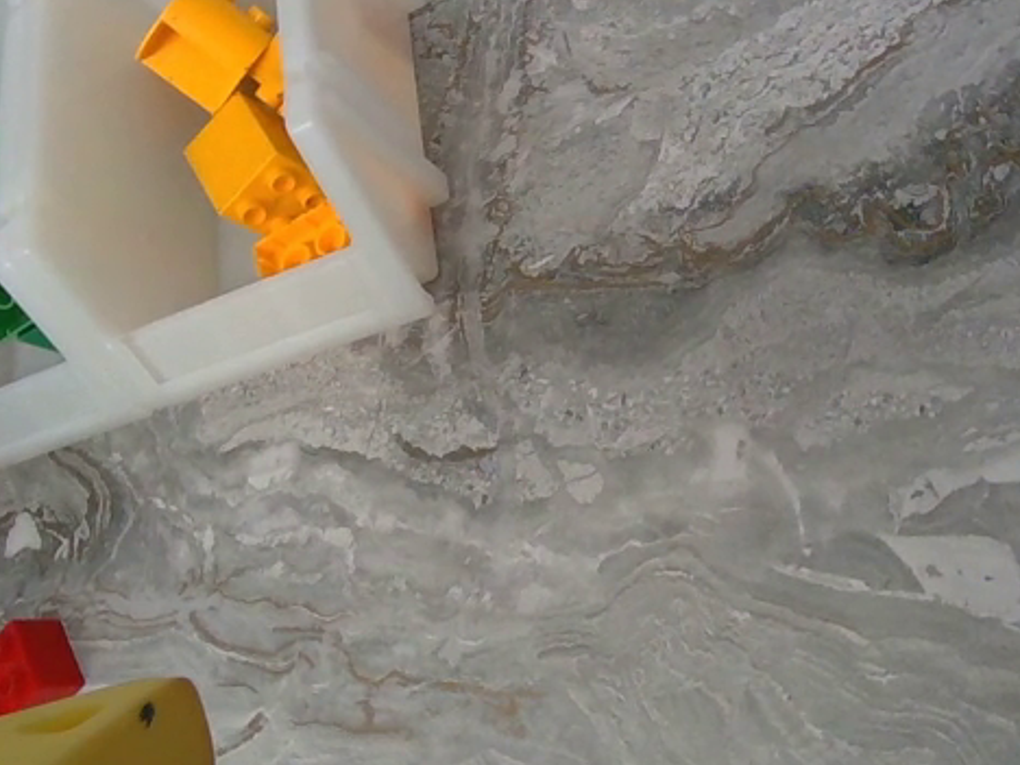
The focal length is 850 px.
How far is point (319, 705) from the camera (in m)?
0.28
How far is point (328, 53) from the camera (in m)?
0.25
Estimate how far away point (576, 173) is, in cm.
29.0
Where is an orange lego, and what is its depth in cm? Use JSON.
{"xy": [205, 46], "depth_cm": 30.6}
